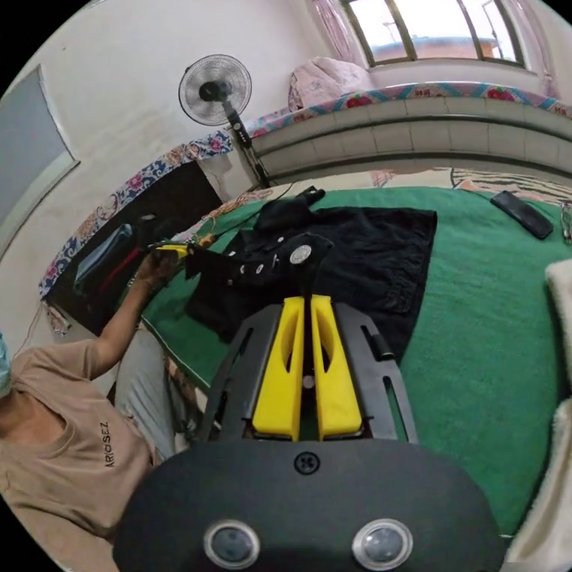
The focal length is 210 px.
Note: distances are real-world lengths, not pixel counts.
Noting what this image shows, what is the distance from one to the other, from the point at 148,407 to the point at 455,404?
0.710 meters

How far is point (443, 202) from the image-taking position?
45.6cm

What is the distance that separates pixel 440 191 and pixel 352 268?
0.403m

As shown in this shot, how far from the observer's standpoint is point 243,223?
0.963 metres

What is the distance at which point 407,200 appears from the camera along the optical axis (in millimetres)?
527

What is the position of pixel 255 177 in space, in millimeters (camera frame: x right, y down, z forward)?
(-317, -1050, 1907)

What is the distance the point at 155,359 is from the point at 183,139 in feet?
5.259

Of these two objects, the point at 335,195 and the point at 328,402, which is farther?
the point at 335,195

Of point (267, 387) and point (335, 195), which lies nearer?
point (267, 387)

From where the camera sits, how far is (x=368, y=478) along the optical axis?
1.38 inches

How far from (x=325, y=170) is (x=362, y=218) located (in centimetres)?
117.0

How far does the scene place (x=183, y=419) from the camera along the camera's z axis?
0.558 metres

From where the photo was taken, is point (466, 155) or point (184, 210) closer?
point (466, 155)

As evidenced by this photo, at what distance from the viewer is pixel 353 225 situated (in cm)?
54.4

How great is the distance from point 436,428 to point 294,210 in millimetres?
676

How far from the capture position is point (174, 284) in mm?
857

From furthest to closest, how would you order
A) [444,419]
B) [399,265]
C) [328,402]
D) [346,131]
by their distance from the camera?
[346,131] → [399,265] → [444,419] → [328,402]

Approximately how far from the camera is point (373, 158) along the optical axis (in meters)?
1.195

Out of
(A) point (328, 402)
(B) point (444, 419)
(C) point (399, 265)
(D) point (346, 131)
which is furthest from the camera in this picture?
(D) point (346, 131)

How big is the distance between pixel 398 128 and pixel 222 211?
3.864ft

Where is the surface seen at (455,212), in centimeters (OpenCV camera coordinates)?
(42.8, -20.2, 41.6)

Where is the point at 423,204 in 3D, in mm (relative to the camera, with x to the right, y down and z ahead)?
(374, -235, 485)

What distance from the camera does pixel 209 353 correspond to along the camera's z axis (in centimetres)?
47.6
